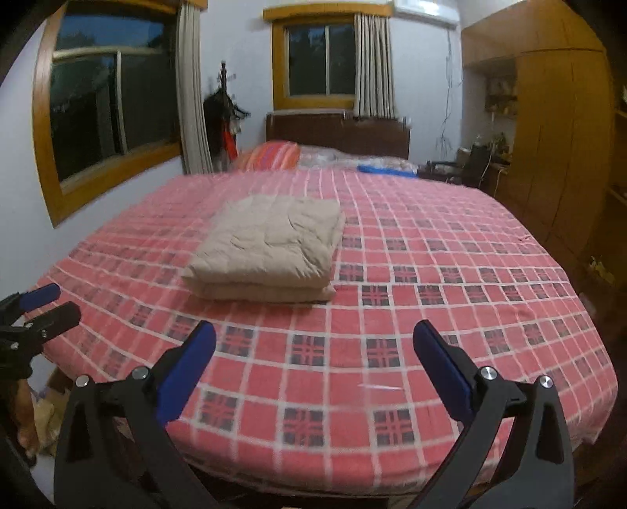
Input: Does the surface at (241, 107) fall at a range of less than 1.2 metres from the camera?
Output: Nope
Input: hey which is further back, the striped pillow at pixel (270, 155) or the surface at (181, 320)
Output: striped pillow at pixel (270, 155)
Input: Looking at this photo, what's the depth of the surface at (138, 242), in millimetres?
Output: 516
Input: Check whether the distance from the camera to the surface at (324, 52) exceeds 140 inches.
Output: Nope
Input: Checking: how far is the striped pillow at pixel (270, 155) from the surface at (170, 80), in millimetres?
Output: 1420
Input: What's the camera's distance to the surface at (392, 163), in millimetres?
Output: 2458
